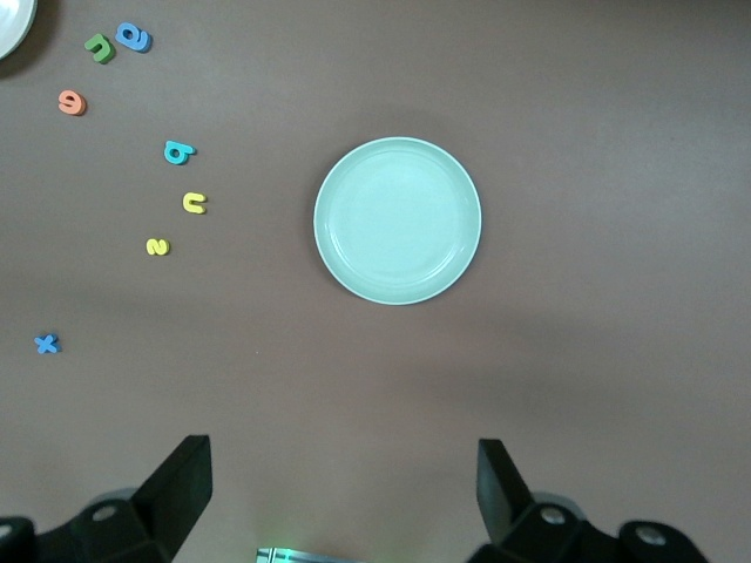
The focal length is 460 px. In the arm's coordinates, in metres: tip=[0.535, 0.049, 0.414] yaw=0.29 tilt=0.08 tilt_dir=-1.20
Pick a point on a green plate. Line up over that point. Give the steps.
Green plate: pixel (398, 222)
Spot straight below the gripper: (364, 265)
Offset right in the image: about 0.042 m
Offset up in the image: about 0.053 m
Image right, in the arm's axes = (cos(yaw), sin(yaw)) = (cos(0.29), sin(0.29)) = (0.958, 0.286)
Image up, in the arm's axes = (-sin(yaw), cos(yaw)) = (-0.286, 0.958)
Move = offset right * image right + offset up * image up = 0.042 * (0.958, 0.286) + 0.053 * (-0.286, 0.958) = (0.025, 0.063) m
Goal = tip + move = (0.535, 0.049) + (0.025, 0.063) = (0.560, 0.112) m
Distance to move = sqrt(0.025^2 + 0.063^2) = 0.068 m
Lined up to begin with (within 0.02 m)? 0.068 >= 0.02, so no
